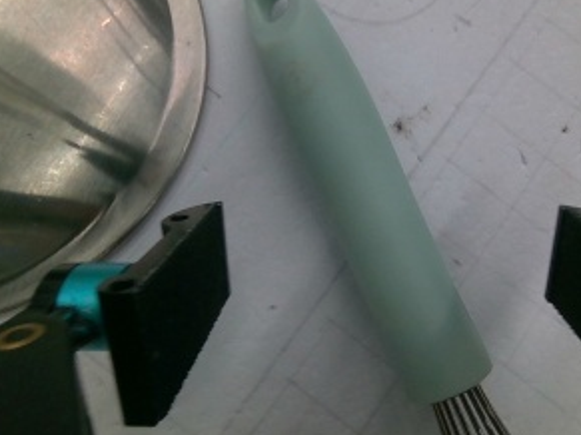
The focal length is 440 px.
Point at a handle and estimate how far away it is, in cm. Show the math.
Position in the image: (362, 198)
Endpoints: (321, 195), (397, 160)
Size in pixels = √((397 − 321)² + (195 − 160)²) = 84 px
Real size ≈ 2.2 cm
Distance from the camera = focal length × real size ÷ size in pixels = 440 × 2.2 ÷ 84 = 11.5 cm
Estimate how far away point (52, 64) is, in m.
0.12
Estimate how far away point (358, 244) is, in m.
0.11
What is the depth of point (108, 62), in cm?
12.5
